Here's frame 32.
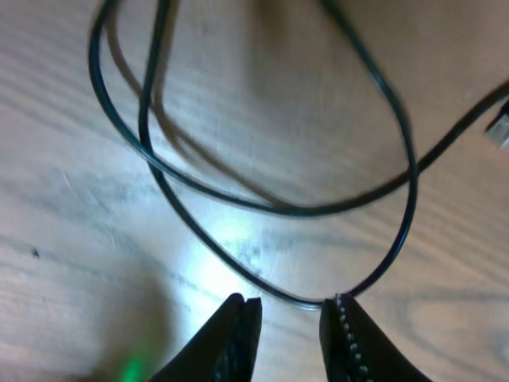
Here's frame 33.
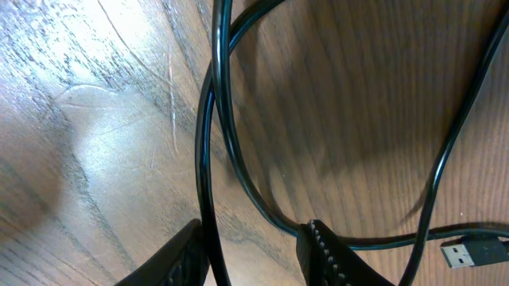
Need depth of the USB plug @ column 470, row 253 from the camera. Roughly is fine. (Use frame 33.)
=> I'd estimate 6 in.
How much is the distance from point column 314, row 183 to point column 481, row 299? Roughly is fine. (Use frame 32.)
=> They're about 6 in apart.
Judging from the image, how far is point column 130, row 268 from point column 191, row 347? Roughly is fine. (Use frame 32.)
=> I'd say 6 in.
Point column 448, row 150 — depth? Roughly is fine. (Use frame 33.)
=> Its depth is about 5 in.
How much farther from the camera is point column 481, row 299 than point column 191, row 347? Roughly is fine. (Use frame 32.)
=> Around 6 in, I think.
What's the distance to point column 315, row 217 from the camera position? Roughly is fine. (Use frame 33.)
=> Close to 5 in.
